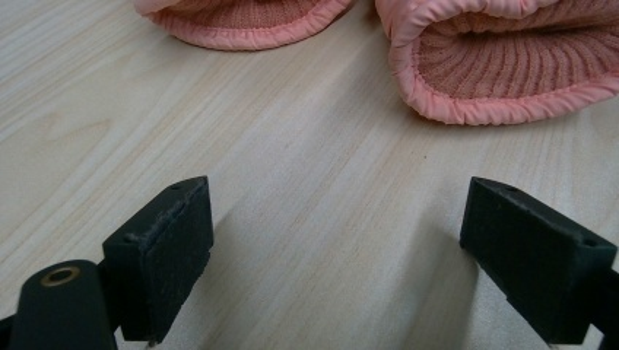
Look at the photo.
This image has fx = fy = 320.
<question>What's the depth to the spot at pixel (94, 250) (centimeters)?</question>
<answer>10.1 centimeters.</answer>
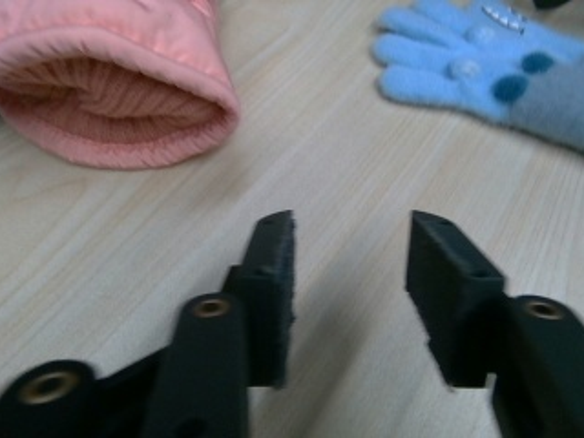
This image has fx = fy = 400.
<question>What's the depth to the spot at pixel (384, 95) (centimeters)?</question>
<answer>17.1 centimeters.</answer>
